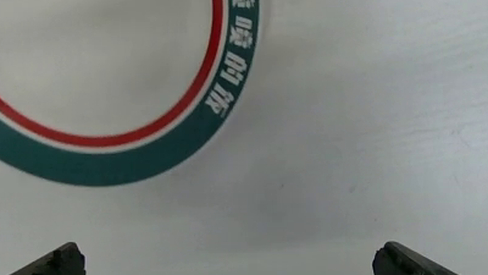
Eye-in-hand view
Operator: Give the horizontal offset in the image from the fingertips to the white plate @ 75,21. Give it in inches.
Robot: Roughly 3.2 in left for the white plate @ 75,21.
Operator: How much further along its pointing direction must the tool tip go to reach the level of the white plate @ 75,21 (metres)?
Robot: Roughly 0.152 m.
